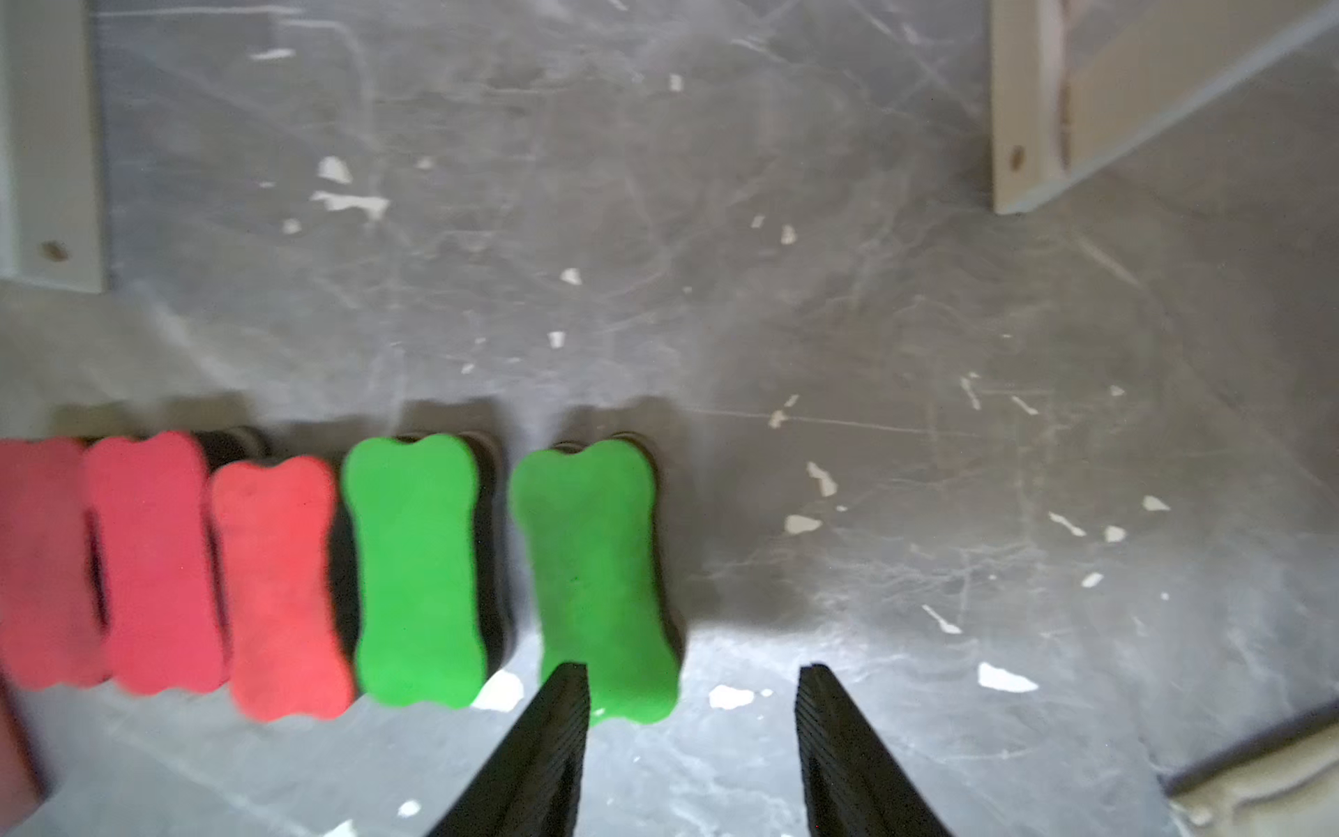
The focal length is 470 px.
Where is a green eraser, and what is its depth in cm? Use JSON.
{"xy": [583, 498], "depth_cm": 12.5}
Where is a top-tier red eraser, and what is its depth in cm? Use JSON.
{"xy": [146, 478], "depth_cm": 13.4}
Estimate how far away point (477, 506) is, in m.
0.13
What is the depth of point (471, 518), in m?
0.13
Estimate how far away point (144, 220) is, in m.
0.15
